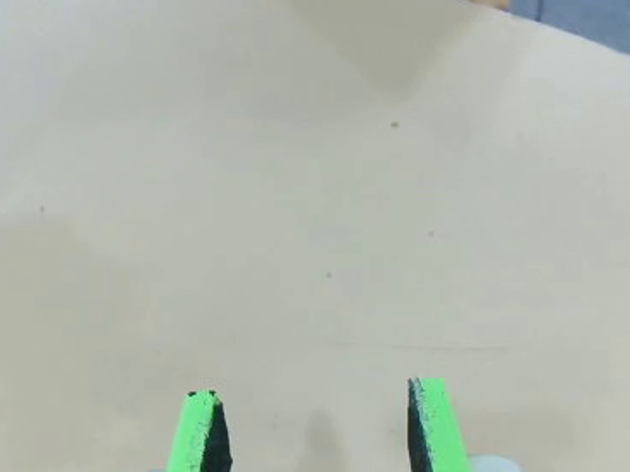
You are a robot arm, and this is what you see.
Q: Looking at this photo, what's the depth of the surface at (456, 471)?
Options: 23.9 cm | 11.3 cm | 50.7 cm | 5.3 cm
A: 11.3 cm
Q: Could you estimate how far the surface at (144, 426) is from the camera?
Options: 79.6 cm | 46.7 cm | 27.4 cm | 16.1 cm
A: 27.4 cm
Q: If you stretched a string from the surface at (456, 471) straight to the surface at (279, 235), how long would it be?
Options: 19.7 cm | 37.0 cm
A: 19.7 cm
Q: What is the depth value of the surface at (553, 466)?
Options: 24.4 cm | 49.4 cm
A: 24.4 cm
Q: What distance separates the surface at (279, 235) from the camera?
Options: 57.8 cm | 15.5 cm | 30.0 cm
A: 30.0 cm
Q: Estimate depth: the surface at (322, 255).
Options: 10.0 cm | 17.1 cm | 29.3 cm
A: 29.3 cm
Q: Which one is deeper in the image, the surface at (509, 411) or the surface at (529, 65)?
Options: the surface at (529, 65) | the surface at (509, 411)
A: the surface at (529, 65)
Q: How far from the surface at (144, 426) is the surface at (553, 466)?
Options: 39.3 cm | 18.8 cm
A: 18.8 cm
